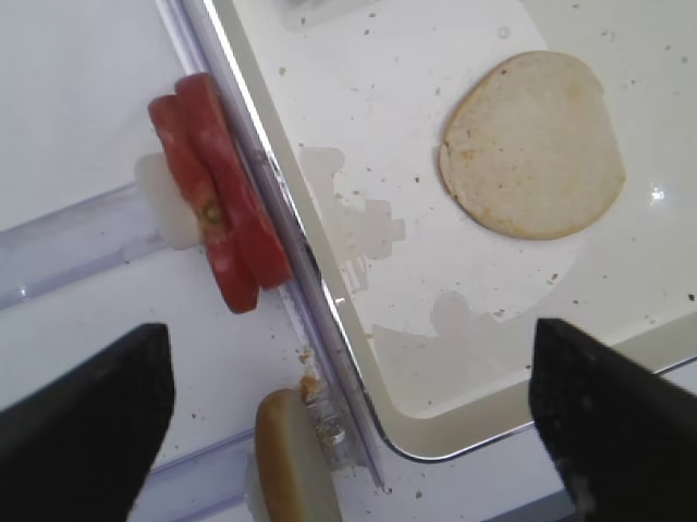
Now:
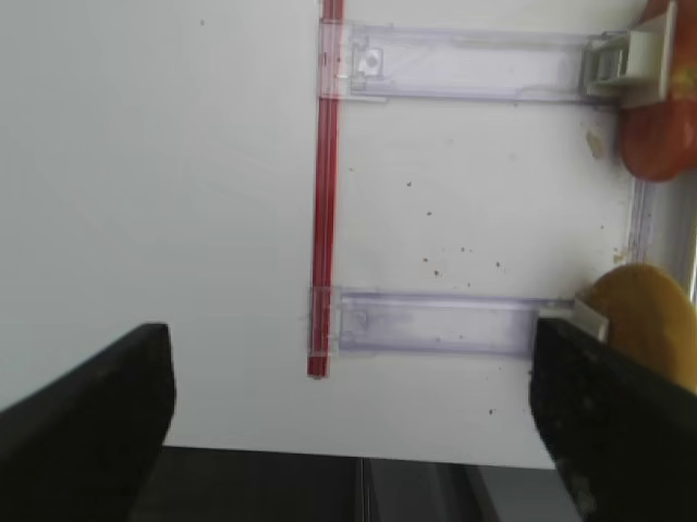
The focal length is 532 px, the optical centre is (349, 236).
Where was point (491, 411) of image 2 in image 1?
out of view
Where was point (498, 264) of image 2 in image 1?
[194, 415]
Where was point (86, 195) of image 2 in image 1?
out of view
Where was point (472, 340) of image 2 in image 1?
[206, 497]
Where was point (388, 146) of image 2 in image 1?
[20, 357]
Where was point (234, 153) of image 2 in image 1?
out of view
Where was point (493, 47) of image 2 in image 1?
[71, 221]
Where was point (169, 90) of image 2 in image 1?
out of view
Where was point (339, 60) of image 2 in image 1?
out of view
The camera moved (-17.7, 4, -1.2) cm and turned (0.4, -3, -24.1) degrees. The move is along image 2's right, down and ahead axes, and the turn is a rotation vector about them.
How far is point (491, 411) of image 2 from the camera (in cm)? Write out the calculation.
Match in image 1: out of view, so can't triangulate
Estimated depth ≈ 30.2 cm
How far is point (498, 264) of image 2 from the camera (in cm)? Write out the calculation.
Match in image 1: (194, 415)
Lens distortion: small
Without the rotation = (194, 415) rotated by (-0.4, 3, 24.1) degrees = (164, 344)
Disparity in x = 164 − 498 = -334 px
Pixels from centre = 164 − 349 = -185 px
Depth = (focal length × move right − pixels from centre × move ahead) ÷ disparity = (532 × (-17.7) − (-185) × (-1.2)) ÷ (-334) = (-9416.4 − 222) ÷ (-334) = -9638.4 ÷ (-334) = 28.9 cm
